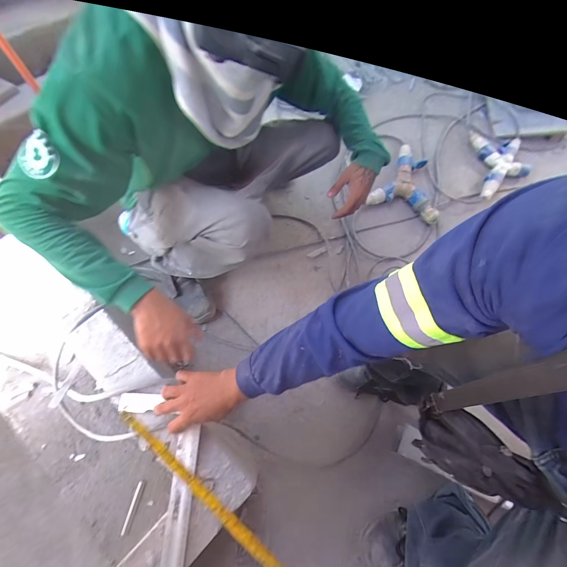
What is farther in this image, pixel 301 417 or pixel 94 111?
pixel 301 417

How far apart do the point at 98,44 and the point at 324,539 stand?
3.290 feet

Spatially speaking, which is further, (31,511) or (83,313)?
(83,313)

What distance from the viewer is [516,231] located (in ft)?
0.729

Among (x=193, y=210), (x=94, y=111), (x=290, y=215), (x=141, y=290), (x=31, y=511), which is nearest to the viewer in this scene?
(x=31, y=511)

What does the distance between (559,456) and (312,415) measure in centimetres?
51.4

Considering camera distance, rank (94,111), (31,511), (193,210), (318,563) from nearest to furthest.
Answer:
(31,511) < (94,111) < (193,210) < (318,563)

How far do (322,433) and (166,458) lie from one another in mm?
524

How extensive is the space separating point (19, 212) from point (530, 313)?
62.6 cm

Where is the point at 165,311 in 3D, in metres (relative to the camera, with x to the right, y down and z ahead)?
(-0.206, 0.049, 0.527)

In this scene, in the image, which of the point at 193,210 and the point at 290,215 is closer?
the point at 193,210

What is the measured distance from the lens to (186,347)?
53.1 cm

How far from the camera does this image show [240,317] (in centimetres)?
88.3

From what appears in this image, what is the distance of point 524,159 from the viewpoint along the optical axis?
1232mm

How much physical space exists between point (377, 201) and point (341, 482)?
34.87 inches

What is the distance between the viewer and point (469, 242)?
0.251 m

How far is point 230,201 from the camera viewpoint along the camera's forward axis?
0.559 m

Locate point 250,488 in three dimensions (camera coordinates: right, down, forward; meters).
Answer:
(-0.063, 0.390, 0.574)

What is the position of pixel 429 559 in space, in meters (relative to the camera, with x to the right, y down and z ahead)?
(0.224, 0.423, 0.463)

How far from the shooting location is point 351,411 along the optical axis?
2.691ft

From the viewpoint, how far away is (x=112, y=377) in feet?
2.055

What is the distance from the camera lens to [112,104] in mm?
405

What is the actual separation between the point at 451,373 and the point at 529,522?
0.208m
